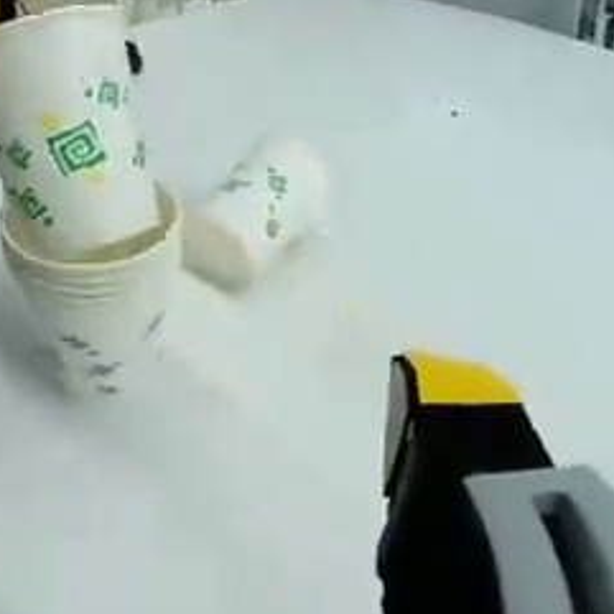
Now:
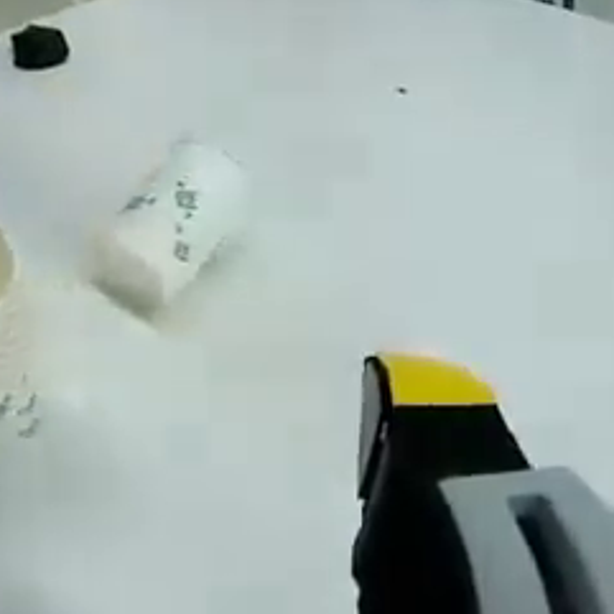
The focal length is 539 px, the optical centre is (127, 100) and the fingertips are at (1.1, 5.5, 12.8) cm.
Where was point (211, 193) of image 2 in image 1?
[298, 181]
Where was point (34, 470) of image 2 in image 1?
[129, 417]
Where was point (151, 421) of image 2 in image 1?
[236, 384]
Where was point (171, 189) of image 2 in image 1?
[264, 174]
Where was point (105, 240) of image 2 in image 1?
[203, 216]
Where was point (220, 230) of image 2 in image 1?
[305, 215]
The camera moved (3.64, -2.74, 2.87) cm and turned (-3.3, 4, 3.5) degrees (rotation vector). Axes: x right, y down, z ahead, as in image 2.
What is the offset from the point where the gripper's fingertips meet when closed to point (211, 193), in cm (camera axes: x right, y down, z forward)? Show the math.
In image 1: (298, 181)
Lens distortion: small
Corrected for the turn = (298, 181) rotated by (3.3, -4, -3.5) degrees = (260, 139)
Parallax in y = 139 - 193 = -54 px
Pixels from centre = 139 - 100 = 39 px
Depth = (focal length * move down - pixels from centre * move ahead) / parallax = (539 * (-2.74) - 39 * 2.87) / (-54) = (-1476.86 - 111.93) / (-54) = -1588.79 / (-54) = 29.4 cm
Right of the camera ~ 4.7 cm
Down from the camera ~ 5.2 cm
From the fingertips = (right, down, depth) - fingertips = (4.7, 5.2, 29.4) - (1.1, 5.5, 12.8) = (3.6, -0.3, 16.6) cm
Between the fingers? no
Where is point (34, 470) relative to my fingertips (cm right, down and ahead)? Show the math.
In image 1: (129, 417)
Lens distortion: too large to triangulate
Depth by eye ~ 20.0 cm
Right of the camera ~ -4.2 cm
Down from the camera ~ 16.8 cm
From the fingertips = (right, down, depth) - fingertips = (-4.2, 16.8, 20.0) - (1.1, 5.5, 12.8) = (-5.3, 11.3, 7.2) cm
Between the fingers? no
